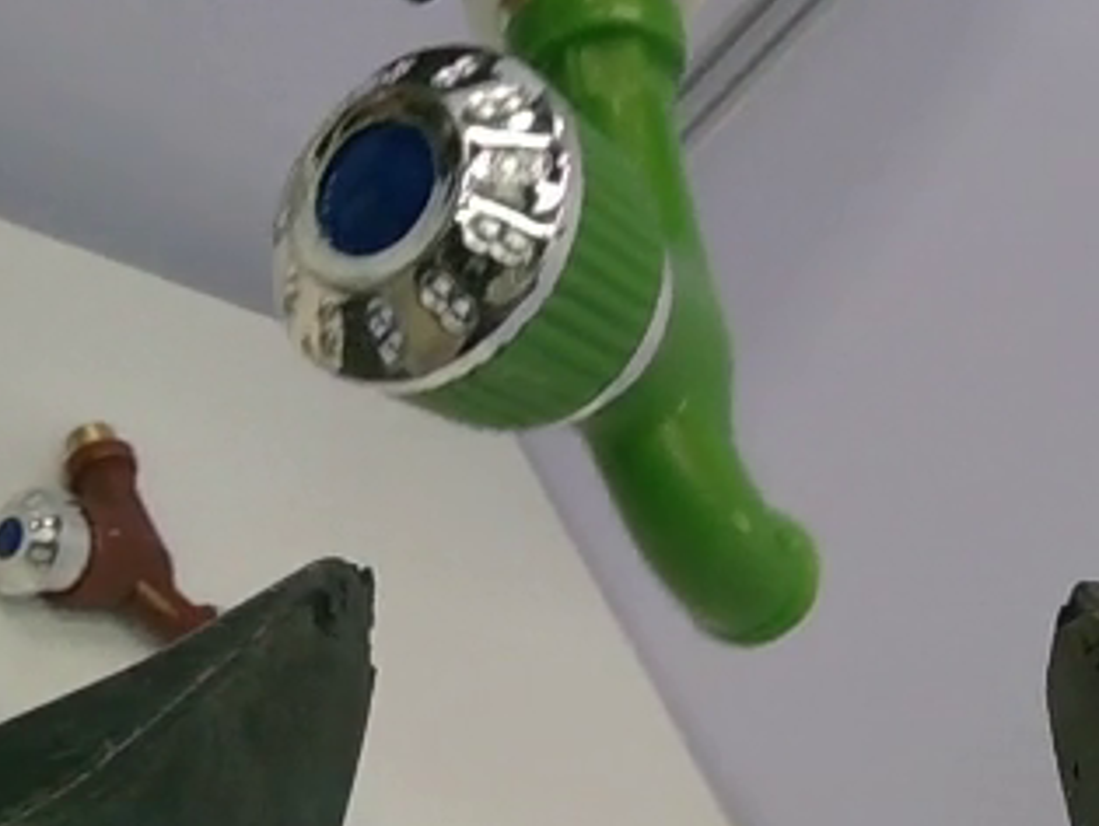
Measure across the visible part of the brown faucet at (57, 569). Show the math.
Actual size ≈ 5.8 cm
Edges: (6, 596), (152, 521)
Size in the image = √((152 − 6)² + (596 − 521)²) = 164 px
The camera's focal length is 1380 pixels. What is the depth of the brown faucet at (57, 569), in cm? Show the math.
Distance = focal length × actual size ÷ size in the image = 1380 × 5.8 ÷ 164 = 48.8 cm
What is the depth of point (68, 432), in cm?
56.2
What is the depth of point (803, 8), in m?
0.837
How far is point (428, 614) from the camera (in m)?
0.668
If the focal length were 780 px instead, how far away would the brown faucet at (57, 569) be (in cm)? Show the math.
Distance = focal length × actual size ÷ size in the image = 780 × 5.8 ÷ 164 = 27.6 cm
